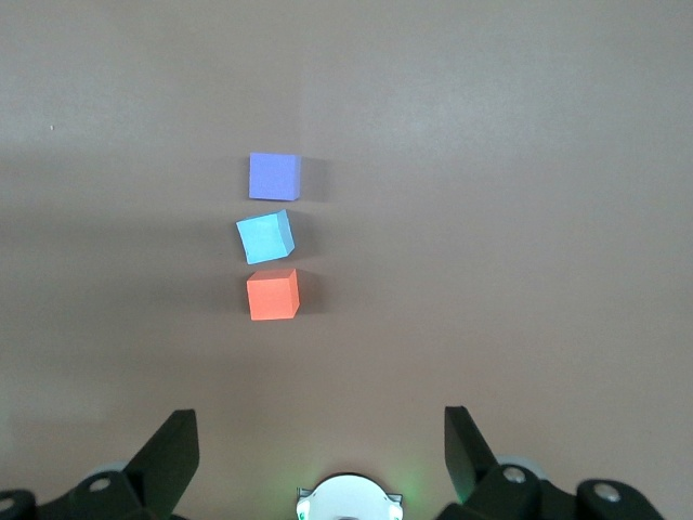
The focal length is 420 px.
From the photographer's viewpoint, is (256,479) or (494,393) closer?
(494,393)

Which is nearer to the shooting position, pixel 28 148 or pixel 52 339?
pixel 28 148

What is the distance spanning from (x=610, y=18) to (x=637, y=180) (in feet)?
0.72

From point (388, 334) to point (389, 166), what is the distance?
0.26 meters

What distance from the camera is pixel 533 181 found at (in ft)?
1.97

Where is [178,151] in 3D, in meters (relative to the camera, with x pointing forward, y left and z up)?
(0.615, 0.252, 0.163)

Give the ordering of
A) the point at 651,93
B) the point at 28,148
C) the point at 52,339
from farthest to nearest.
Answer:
the point at 52,339, the point at 28,148, the point at 651,93

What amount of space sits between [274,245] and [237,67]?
0.834 ft

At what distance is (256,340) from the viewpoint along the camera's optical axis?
685 mm

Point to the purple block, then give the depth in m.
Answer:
(273,176), 0.554 m

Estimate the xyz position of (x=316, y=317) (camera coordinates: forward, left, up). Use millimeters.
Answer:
(669, 52, -90)

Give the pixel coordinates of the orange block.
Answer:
(272, 295)

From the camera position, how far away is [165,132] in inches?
23.98

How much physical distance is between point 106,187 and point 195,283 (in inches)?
7.69

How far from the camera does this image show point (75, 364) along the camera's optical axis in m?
0.71

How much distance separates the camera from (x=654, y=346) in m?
0.65

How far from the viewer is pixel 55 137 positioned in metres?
0.62

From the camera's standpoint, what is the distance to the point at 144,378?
0.71m

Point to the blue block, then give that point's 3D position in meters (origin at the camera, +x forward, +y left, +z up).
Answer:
(265,236), at (0.576, 0.115, 0.034)

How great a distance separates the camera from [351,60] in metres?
0.57
